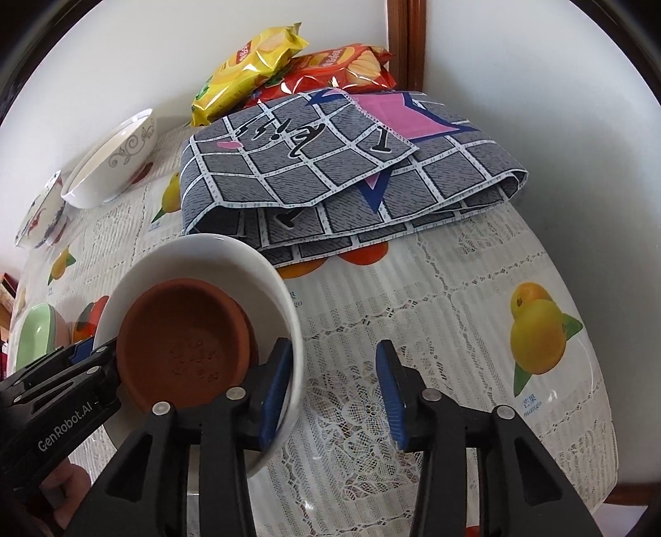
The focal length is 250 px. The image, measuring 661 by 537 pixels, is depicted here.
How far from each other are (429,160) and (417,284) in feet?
0.310

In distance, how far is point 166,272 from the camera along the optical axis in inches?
4.60

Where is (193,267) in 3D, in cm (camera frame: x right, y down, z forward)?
(-7.4, -0.8, 11.9)

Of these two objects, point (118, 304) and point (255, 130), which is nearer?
point (118, 304)

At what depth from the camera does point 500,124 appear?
0.836 feet

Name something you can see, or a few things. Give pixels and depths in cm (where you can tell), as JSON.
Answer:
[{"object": "folded grey cloth", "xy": [338, 174], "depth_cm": 16.7}, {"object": "small blue-and-red patterned bowl", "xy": [41, 214]}, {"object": "white bowl", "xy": [215, 257], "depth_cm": 11.5}]

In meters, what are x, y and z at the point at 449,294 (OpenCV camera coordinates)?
(0.072, 0.008, 0.149)

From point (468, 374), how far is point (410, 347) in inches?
1.57

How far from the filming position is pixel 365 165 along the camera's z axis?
16.6cm

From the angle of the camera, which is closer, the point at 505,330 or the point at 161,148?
the point at 505,330

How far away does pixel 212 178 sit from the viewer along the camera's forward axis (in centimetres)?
13.4

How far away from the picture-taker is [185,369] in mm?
105

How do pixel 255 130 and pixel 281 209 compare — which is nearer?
pixel 281 209

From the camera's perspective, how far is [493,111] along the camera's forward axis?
9.92 inches

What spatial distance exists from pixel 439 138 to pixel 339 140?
8.3 centimetres

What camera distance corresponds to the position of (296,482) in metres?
0.107

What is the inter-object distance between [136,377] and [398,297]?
0.154 m

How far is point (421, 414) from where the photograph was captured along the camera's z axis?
0.070 meters
